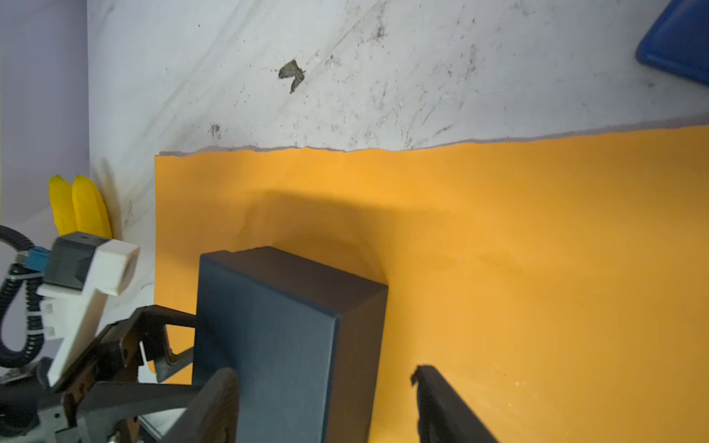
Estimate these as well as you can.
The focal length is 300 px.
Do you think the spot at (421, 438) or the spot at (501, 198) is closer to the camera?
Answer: spot at (421, 438)
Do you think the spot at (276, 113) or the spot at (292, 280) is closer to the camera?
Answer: spot at (292, 280)
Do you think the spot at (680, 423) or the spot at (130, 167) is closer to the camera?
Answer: spot at (680, 423)
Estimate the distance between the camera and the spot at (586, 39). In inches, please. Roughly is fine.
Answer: 7
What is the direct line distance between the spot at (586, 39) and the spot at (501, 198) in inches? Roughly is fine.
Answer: 3
